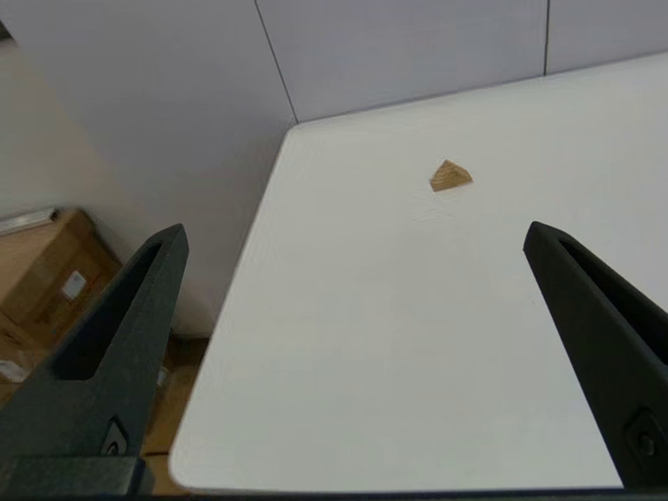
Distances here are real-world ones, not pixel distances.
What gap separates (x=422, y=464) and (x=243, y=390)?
16.9cm

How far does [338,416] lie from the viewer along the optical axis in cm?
36.5

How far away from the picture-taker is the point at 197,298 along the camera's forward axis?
1170mm

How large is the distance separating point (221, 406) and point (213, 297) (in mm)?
789

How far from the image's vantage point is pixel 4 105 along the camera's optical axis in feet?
2.911

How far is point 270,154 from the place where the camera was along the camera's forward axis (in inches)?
32.34

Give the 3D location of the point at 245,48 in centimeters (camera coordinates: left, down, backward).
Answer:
(13.6, -31.1, -69.0)

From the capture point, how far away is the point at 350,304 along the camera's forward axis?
0.448 meters

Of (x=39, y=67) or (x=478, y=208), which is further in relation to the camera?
(x=39, y=67)

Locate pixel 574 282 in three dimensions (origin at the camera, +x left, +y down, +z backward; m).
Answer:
(-0.053, 0.007, -0.099)

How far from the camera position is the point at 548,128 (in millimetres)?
581

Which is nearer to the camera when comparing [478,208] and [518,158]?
[478,208]

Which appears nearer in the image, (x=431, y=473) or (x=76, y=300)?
(x=431, y=473)

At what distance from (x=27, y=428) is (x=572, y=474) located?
33.2 centimetres

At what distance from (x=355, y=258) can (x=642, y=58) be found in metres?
0.531

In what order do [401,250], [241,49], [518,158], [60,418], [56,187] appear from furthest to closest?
[56,187] → [241,49] → [518,158] → [401,250] → [60,418]

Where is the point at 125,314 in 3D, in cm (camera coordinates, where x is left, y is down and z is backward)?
(4.3, 1.3, -9.1)

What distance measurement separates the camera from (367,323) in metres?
0.427

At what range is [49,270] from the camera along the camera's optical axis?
38.21 inches

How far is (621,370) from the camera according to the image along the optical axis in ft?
0.267

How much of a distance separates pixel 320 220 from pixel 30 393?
19.27 inches

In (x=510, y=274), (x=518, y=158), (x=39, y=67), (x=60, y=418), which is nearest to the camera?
(x=60, y=418)
